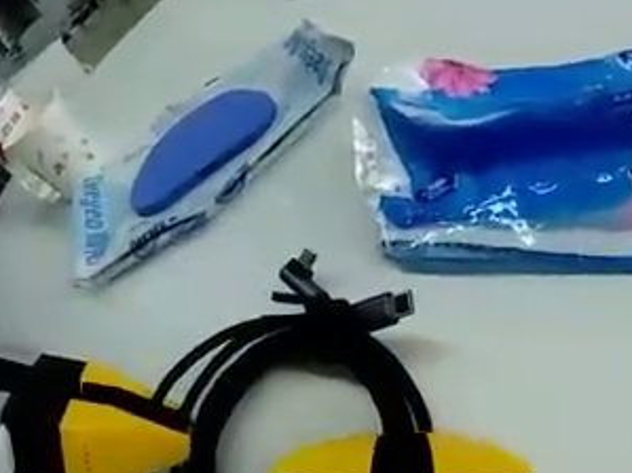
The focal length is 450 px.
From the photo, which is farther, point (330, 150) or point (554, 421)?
point (330, 150)

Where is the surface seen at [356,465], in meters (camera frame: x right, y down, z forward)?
(0.007, 0.048, 0.084)

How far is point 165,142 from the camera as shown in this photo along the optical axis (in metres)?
0.294

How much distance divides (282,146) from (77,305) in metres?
0.171

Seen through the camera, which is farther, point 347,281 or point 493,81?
point 493,81

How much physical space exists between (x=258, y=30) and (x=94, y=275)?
25.6 cm

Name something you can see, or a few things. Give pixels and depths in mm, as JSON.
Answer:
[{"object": "blue tissue pack", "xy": [548, 153], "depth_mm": 141}, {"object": "wipes packet", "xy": [199, 153], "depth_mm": 263}]

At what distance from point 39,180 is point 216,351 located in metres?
0.310

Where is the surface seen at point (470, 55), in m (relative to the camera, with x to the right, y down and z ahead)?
(0.080, -0.098, 0.216)

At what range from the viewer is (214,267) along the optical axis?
0.214m

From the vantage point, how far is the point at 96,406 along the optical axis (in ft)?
0.433

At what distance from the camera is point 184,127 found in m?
0.292

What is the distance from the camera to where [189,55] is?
1.394ft

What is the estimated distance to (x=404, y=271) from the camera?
0.162 meters

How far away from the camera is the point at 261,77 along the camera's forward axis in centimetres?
28.8

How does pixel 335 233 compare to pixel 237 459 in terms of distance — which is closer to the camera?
pixel 237 459

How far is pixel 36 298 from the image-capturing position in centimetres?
30.3

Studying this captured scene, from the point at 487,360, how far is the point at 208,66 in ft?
1.139
